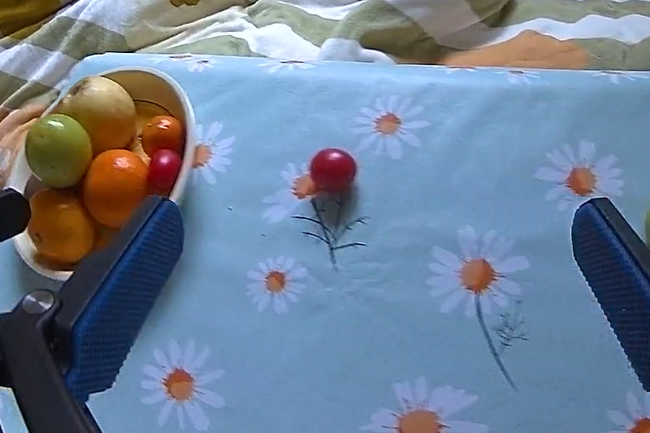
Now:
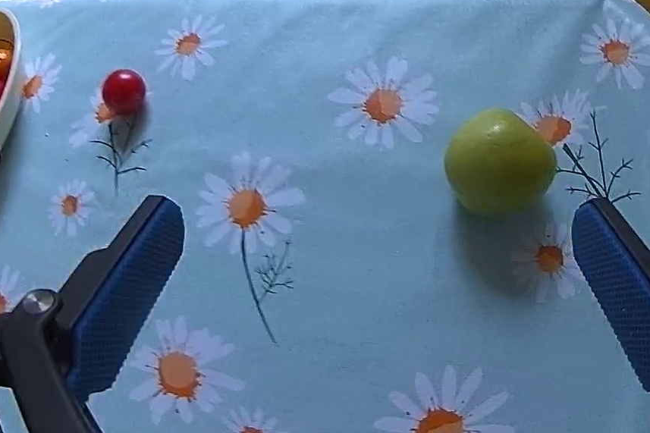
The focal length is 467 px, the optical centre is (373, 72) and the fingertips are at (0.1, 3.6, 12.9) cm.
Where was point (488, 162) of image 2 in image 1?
out of view
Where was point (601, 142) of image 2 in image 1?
out of view
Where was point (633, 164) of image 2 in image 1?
out of view
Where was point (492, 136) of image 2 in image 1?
out of view
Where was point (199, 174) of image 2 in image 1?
[426, 248]
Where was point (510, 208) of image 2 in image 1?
out of view
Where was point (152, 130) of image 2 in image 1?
[366, 207]
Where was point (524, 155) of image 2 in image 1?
out of view
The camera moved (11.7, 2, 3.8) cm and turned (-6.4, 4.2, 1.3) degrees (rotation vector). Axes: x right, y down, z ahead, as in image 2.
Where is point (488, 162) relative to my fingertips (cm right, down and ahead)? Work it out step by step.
Match in image 1: out of view, so can't triangulate
Estimated depth ≈ 19.9 cm
Right of the camera ≈ 5.1 cm
Down from the camera ≈ 4.0 cm
Offset = (right, down, depth) − fingertips = (5.1, 4.0, 19.9) − (0.1, 3.6, 12.9) = (5.0, 0.4, 7.0) cm
Between the fingers? no
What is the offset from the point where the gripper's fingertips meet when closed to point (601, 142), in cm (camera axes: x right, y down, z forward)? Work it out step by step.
Match in image 1: out of view, so can't triangulate
Estimated depth ≈ 24.1 cm
Right of the camera ≈ 13.0 cm
Down from the camera ≈ 4.0 cm
Offset = (right, down, depth) − fingertips = (13.0, 4.0, 24.1) − (0.1, 3.6, 12.9) = (12.9, 0.4, 11.2) cm
Between the fingers? no
